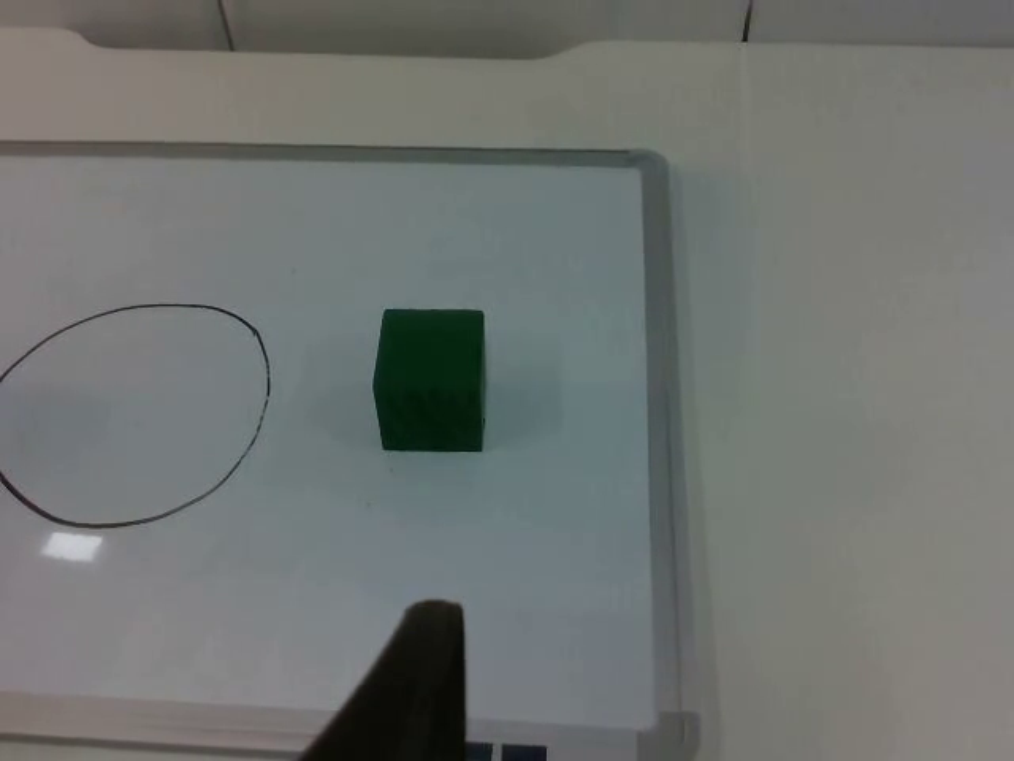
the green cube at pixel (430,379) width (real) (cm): 5.0
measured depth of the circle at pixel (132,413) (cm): 49.7
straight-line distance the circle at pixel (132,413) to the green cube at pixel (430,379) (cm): 17.0
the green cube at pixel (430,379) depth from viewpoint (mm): 435
